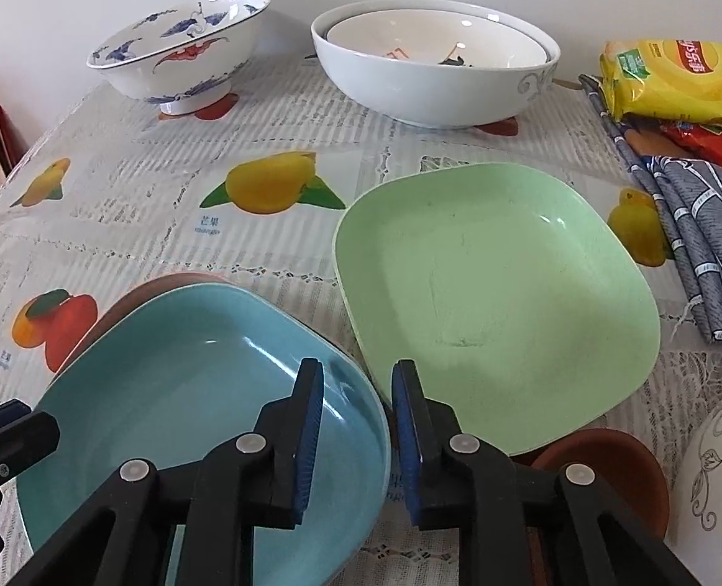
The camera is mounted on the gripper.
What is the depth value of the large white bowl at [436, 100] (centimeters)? 21 centimeters
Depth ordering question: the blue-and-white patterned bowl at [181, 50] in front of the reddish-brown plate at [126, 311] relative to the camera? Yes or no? No
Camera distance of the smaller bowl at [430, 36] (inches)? 12 inches
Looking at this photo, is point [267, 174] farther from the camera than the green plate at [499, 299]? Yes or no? Yes
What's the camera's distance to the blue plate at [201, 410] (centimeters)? 15 centimeters
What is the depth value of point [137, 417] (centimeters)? 14 centimeters
